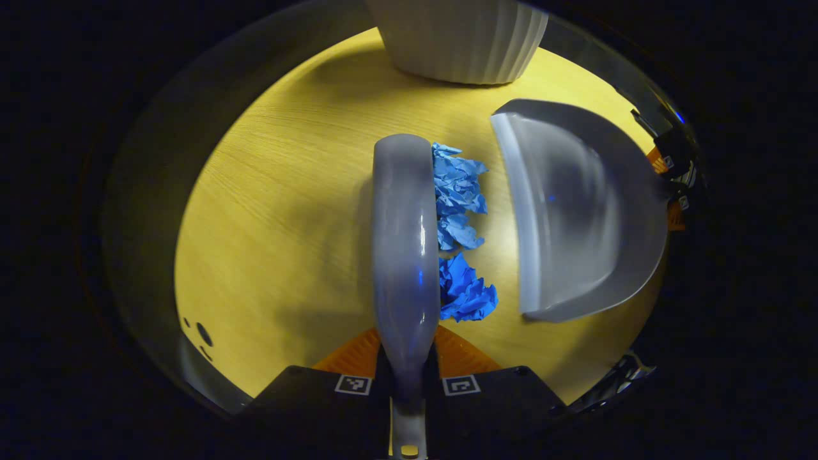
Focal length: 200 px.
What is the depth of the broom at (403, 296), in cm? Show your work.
Actual size ~ 3.6 cm
Endpoints: (374, 297), (439, 296)
Size in pixels = sqrt((439 - 374)**2 + (297 - 296)**2) = 65 px
Depth = focal length * actual size / size in pixels = 200 * 3.6 / 65 = 11.1 cm
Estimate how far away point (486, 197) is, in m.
0.159
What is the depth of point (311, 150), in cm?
16.5
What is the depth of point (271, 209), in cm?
16.2
